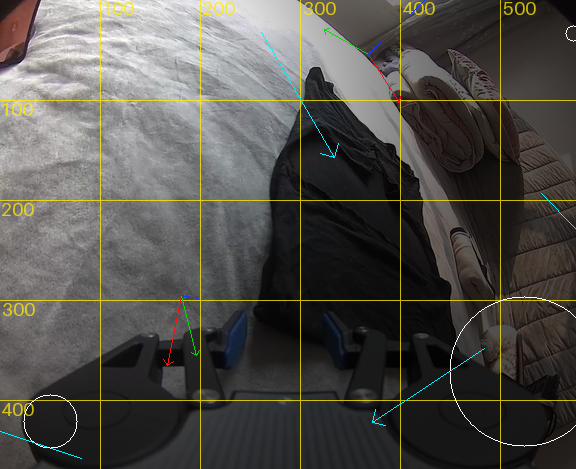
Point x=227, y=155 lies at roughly 7.7 inches from the camera.
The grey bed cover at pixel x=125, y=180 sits 5.2 inches from the camera.
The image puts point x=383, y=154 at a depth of 17.3 inches.
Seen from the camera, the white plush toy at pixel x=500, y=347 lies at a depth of 21.0 inches.
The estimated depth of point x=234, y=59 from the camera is 10.4 inches.
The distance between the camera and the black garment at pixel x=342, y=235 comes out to 9.9 inches.
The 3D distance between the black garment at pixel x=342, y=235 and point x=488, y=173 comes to 48.6 inches.
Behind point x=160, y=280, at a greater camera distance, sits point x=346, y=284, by 3.7 inches.
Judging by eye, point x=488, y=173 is 38.2 inches from the camera.
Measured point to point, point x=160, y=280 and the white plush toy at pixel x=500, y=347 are 32.3 inches apart.
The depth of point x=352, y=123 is 15.9 inches.
